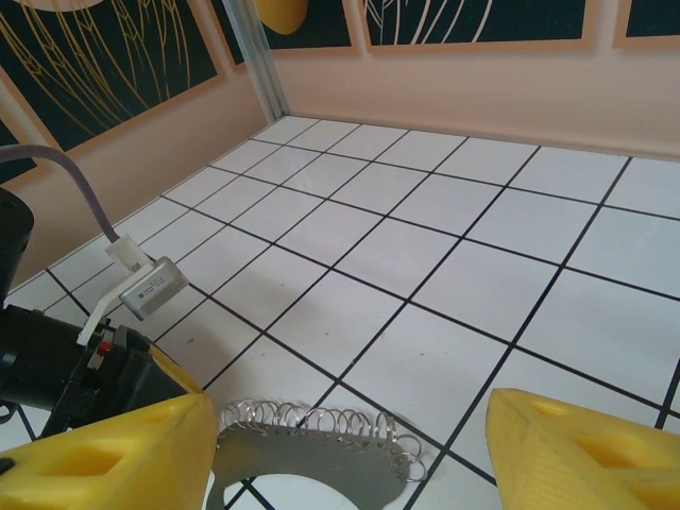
Operator: Tell me how far into the scene point (x=112, y=155) sits, measured from the camera. (in cm)
Robot: around 70.1 cm
Operator: Compared to point (x=471, y=451), how much farther from the lens is point (x=396, y=370) in cm?
Robot: around 6.1 cm
Operator: Looking at this photo, would you say point (x=510, y=443) is nearer to the camera than point (x=20, y=345)?
Robot: yes
Operator: Quick sanity check: point (x=578, y=232) more than 16 cm out from the camera?
Robot: yes
Operator: Let me know the depth of point (x=604, y=336). (in cm)
Robot: around 31.3 cm
